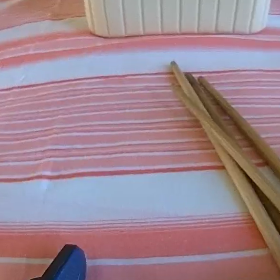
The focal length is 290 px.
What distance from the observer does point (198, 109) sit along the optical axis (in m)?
0.164

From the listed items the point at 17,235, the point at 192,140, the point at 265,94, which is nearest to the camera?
the point at 17,235

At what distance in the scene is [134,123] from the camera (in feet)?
0.547

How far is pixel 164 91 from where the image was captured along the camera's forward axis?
0.182 metres

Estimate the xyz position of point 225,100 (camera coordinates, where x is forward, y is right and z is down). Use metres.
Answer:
(0.164, 0.049, -0.023)

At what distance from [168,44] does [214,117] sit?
0.088 m

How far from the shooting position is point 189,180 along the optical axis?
138mm

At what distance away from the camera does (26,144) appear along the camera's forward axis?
16.6 centimetres

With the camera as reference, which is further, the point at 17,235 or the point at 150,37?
the point at 150,37

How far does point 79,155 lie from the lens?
155 millimetres

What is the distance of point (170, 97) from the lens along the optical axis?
0.178 metres

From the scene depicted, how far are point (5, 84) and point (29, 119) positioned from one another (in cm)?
5.4

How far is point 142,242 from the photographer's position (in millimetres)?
120

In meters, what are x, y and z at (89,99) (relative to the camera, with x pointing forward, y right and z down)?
(0.184, -0.032, -0.025)

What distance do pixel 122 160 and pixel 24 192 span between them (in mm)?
55

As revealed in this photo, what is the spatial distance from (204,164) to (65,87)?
0.110 m

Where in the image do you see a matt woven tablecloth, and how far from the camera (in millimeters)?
(3,119), 183 millimeters

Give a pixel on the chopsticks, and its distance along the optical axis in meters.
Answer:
(242, 158), 0.140 meters

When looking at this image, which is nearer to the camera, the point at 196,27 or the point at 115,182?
the point at 115,182
